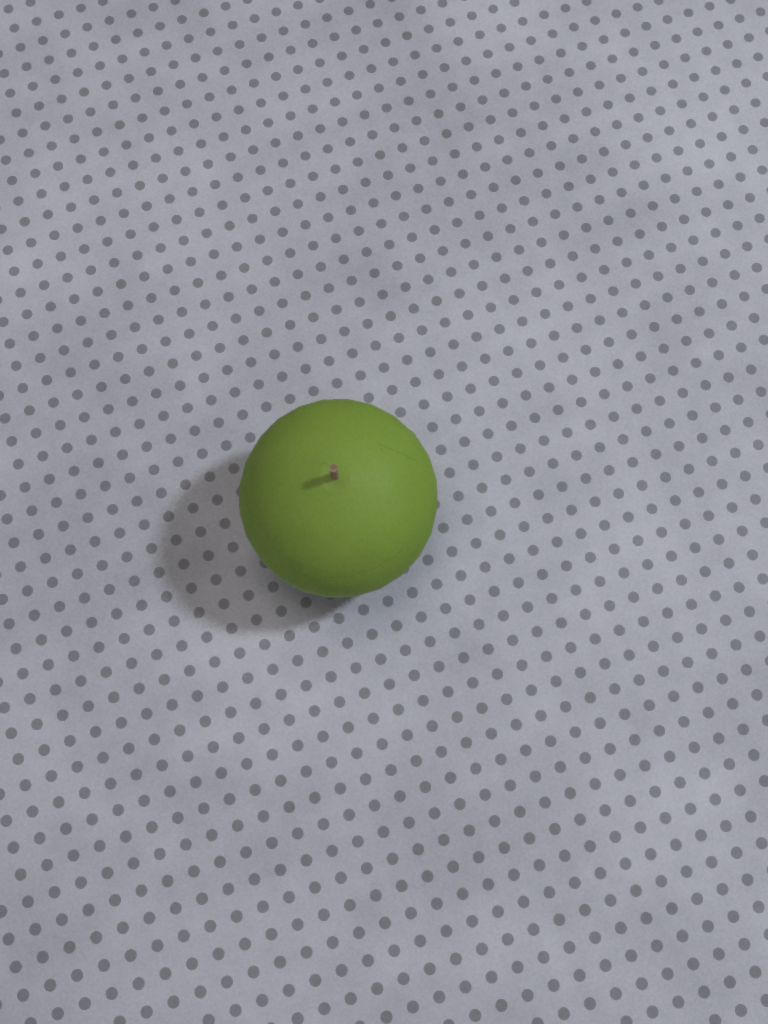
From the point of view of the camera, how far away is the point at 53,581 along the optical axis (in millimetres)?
373

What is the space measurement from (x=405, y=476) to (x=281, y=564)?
1.90 inches

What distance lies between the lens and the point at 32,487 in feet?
1.246

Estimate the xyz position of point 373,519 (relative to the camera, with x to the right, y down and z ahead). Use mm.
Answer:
(-3, 2, 319)

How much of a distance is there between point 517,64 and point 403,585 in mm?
215

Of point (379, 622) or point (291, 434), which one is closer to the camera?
point (291, 434)

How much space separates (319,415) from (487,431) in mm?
81

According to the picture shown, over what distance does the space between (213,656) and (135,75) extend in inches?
9.18

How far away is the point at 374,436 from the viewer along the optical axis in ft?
1.067

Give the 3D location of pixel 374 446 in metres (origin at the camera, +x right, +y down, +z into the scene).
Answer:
(-0.003, -0.020, 0.323)

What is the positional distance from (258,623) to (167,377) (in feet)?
0.324

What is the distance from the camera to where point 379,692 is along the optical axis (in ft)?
1.197

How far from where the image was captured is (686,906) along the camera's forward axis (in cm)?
35.0

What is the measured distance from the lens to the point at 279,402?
0.387m

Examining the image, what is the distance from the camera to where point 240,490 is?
13.40 inches

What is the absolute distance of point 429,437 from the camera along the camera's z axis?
0.384 m

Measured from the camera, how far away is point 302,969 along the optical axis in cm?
34.6

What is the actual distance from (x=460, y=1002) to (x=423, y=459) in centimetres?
18.0

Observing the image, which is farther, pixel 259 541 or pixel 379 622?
pixel 379 622

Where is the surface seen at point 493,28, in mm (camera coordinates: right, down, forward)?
(44, -195, 420)

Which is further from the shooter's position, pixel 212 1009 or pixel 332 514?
pixel 212 1009
